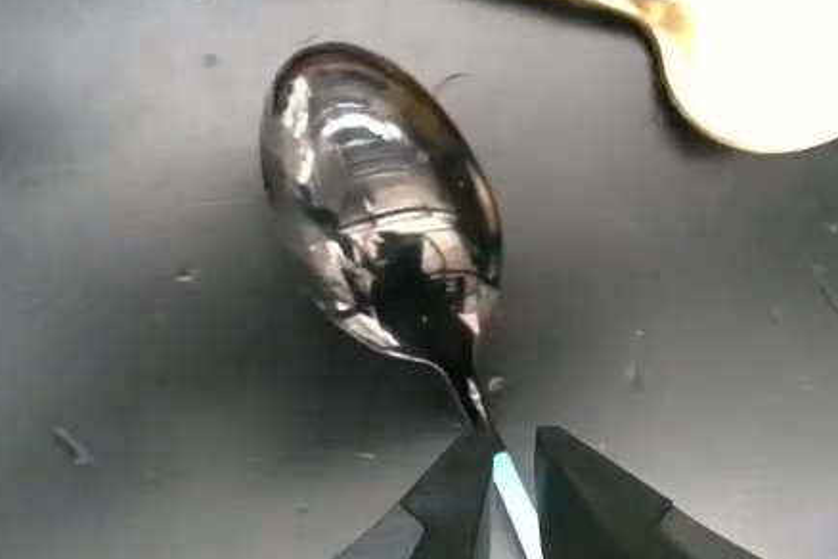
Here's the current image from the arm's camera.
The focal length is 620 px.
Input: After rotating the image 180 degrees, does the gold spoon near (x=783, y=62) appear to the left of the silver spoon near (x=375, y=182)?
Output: yes
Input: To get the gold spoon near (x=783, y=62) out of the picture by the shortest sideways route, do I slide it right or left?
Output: right
